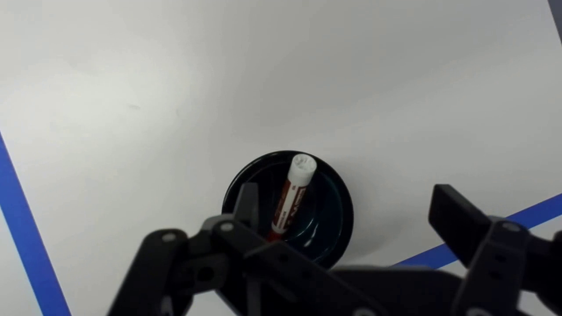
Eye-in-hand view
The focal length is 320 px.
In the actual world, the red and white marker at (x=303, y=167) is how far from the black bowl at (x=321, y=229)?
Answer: Just about 86 millimetres.
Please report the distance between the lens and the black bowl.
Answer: Its depth is about 296 millimetres.
